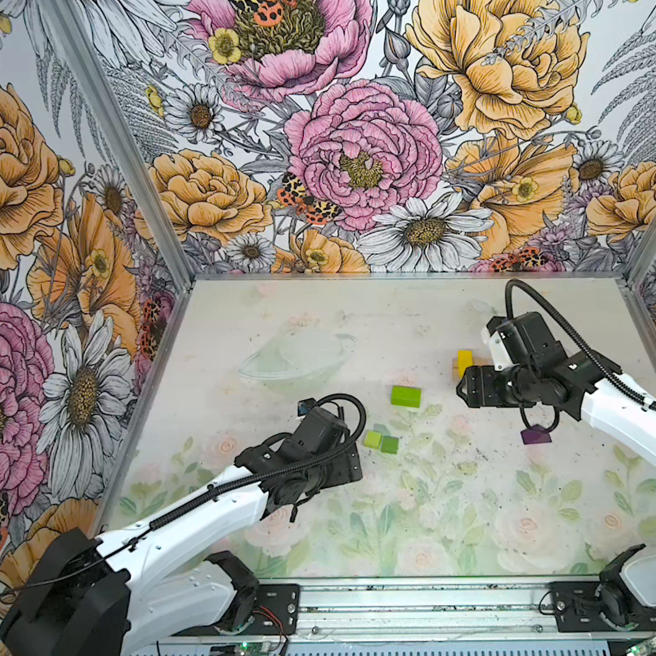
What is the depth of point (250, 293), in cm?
121.8
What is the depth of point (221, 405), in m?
1.004
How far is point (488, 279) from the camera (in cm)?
126.9
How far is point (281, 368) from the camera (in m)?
1.065
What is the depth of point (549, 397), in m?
0.599
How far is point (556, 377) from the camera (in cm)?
59.1
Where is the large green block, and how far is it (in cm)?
(403, 396), 101.7 cm
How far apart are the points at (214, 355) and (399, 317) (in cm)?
44.2
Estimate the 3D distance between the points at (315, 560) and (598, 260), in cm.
99.6
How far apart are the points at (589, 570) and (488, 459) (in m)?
0.243
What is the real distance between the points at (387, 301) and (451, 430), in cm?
37.6
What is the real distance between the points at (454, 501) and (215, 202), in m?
0.843
